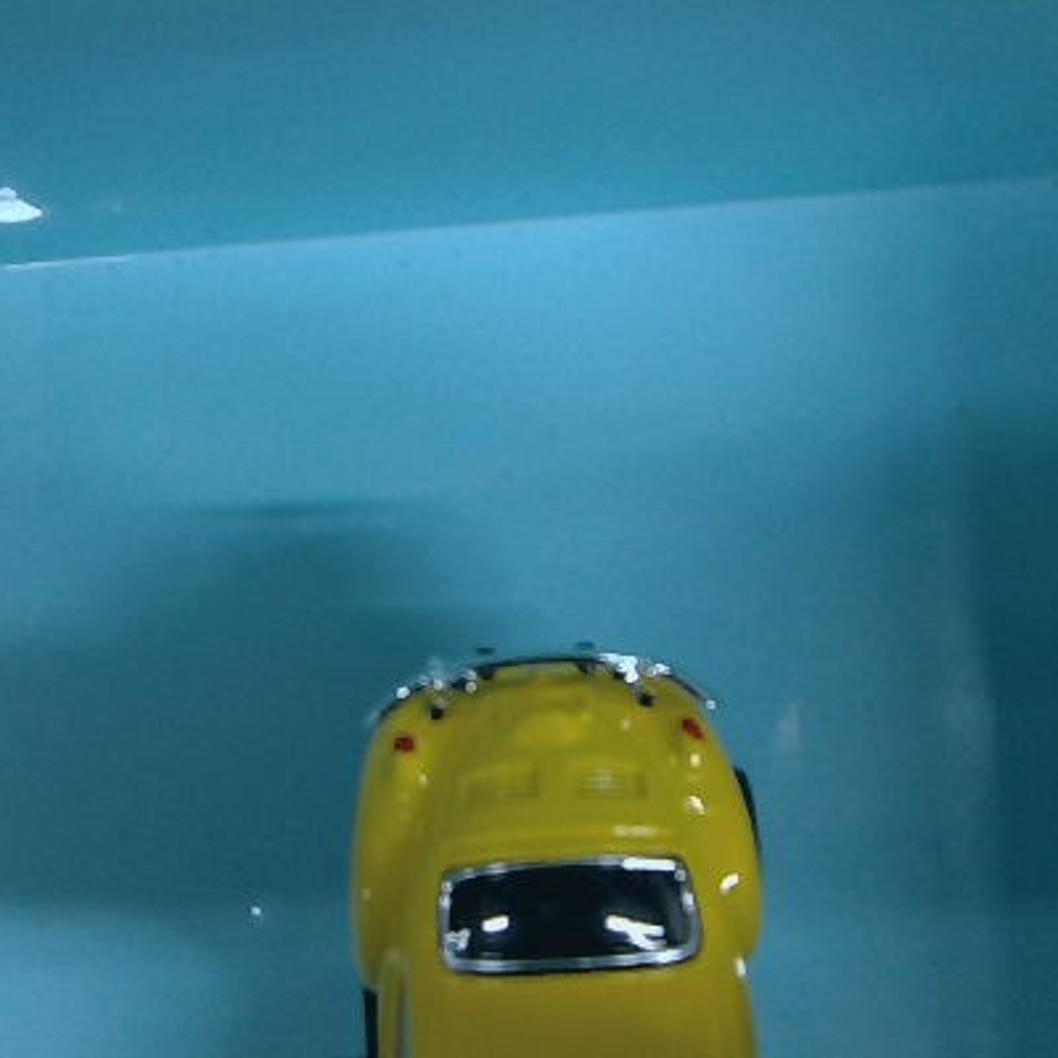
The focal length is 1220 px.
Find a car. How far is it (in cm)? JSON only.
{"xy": [556, 855], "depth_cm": 11.7}
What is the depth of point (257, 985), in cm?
20.0
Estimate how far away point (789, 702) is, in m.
0.195
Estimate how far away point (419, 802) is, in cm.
12.6
